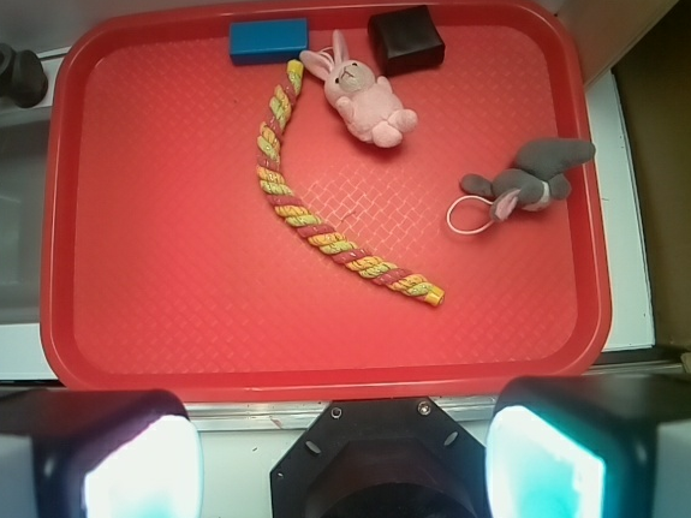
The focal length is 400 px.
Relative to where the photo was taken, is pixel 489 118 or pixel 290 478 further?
pixel 489 118

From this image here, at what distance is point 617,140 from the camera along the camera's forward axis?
310 millimetres

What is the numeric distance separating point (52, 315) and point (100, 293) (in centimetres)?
3.7

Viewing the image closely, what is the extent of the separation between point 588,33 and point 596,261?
0.557 ft

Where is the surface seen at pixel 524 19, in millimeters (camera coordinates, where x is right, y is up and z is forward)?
(144, 193, 314)

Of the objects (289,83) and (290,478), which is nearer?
(290,478)

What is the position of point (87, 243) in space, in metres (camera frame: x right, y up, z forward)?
(-0.201, 0.013, 0.295)

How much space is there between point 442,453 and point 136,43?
0.40 metres

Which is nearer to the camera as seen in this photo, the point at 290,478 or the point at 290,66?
the point at 290,478

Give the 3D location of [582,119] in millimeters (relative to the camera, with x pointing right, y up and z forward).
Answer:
(180, 106, 299)

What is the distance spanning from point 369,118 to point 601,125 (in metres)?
0.19

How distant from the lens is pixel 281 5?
1.029 ft

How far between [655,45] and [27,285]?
0.51m

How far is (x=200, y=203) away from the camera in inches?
11.78

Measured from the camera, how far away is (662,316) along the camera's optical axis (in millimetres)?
288

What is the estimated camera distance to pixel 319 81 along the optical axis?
0.31 m

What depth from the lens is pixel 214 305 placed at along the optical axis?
0.947 feet

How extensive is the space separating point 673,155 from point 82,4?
1.524ft

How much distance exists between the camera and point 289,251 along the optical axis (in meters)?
0.29

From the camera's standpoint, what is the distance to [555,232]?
0.30 m

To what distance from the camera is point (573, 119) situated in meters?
0.30
